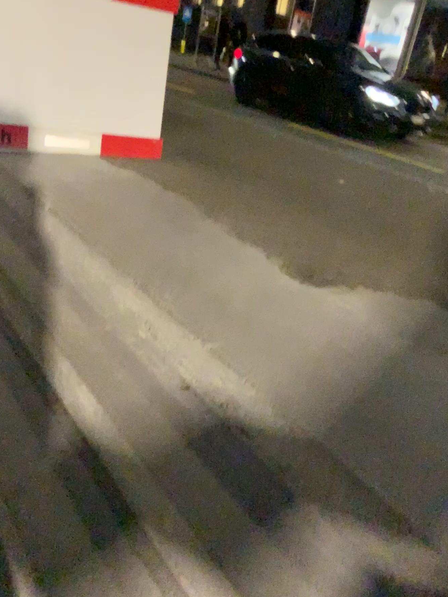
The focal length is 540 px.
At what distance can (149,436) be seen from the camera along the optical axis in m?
1.40

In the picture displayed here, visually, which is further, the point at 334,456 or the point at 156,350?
the point at 156,350

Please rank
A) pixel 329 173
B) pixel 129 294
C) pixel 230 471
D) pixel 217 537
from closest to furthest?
pixel 217 537
pixel 230 471
pixel 129 294
pixel 329 173

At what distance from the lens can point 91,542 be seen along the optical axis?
1.29 m

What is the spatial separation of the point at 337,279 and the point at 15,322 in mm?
1268

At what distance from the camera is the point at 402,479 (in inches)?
45.2

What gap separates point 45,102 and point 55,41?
0.36 m

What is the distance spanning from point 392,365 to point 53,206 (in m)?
1.75

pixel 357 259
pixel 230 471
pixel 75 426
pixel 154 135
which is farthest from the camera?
pixel 154 135

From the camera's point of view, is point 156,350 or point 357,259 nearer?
point 156,350

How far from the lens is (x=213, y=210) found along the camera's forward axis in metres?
2.77

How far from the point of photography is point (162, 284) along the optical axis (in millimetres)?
1914

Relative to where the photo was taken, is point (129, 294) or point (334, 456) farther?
point (129, 294)

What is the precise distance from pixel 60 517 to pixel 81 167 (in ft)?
6.98

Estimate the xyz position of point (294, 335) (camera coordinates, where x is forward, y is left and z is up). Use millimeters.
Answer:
(1693, -221, -116)

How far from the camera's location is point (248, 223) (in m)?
2.67

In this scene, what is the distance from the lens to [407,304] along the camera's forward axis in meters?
2.07

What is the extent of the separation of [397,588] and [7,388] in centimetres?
127

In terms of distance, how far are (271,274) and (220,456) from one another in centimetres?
89

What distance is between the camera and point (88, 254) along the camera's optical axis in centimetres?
218

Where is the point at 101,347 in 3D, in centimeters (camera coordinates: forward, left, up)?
(178, 41, -16)

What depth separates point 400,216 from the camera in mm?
3714

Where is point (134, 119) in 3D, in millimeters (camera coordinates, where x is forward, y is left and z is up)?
(3745, 629, 1253)
